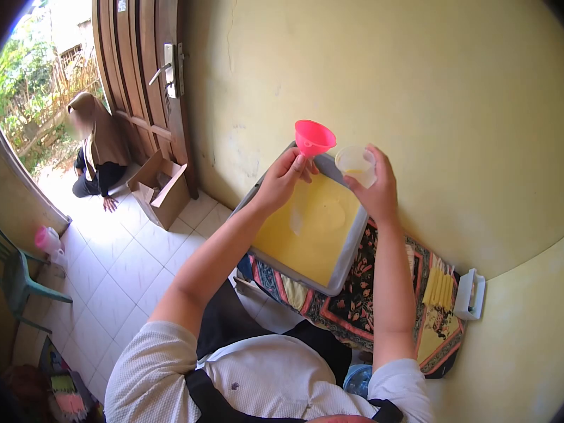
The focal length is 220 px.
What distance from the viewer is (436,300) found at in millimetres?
607

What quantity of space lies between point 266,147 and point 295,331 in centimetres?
81.4

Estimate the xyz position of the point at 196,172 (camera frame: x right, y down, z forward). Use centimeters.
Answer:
(-53.2, -24.0, 125.5)

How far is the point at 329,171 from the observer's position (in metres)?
0.684

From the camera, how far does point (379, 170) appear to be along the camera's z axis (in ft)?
1.285

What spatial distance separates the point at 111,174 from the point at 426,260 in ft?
6.734

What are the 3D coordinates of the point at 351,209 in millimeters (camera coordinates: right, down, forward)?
(217, -6, 657)

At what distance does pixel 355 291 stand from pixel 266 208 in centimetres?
38.9

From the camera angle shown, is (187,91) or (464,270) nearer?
(464,270)

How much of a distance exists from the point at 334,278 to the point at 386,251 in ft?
0.496

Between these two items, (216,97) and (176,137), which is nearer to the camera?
(216,97)

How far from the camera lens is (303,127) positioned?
38.7 cm

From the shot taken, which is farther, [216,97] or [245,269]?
[216,97]

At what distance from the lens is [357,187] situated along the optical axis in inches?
16.34

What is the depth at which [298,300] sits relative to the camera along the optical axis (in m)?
0.549

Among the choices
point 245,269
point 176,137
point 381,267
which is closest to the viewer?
point 381,267

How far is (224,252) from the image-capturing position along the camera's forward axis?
1.309 feet

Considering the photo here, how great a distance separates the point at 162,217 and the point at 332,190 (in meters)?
0.930

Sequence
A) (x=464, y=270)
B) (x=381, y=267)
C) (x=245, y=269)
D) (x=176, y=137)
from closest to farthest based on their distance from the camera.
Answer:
(x=381, y=267) → (x=245, y=269) → (x=464, y=270) → (x=176, y=137)

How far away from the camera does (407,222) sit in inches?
28.95

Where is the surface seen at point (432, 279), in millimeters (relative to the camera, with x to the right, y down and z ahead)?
(567, 257, 645)

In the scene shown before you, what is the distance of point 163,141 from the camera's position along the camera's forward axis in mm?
1067

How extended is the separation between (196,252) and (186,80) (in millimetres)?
824
